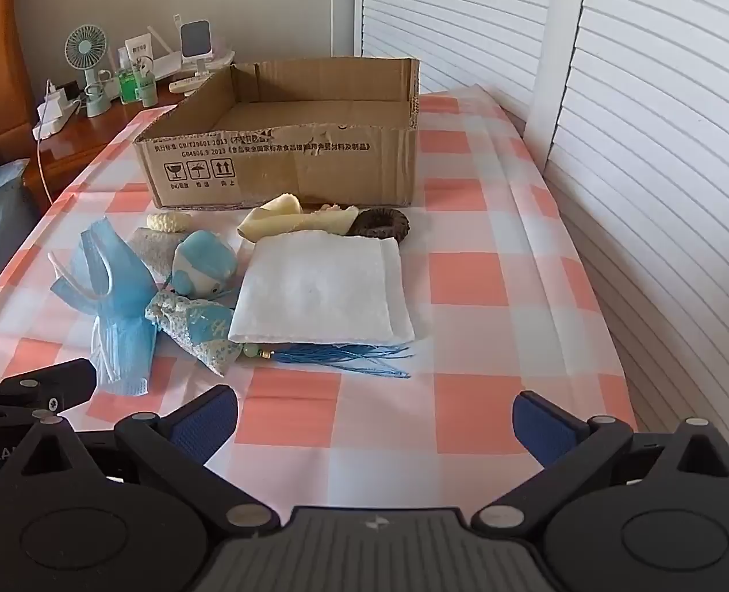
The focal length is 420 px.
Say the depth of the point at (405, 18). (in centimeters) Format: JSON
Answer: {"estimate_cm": 76.7}
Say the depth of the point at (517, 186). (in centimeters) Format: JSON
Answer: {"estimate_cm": 40.4}
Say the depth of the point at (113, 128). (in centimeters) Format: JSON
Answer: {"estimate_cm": 69.3}
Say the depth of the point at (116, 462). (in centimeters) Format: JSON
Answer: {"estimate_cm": 7.5}
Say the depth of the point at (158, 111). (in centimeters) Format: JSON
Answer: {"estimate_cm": 58.3}
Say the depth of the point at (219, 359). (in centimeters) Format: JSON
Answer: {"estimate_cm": 25.0}
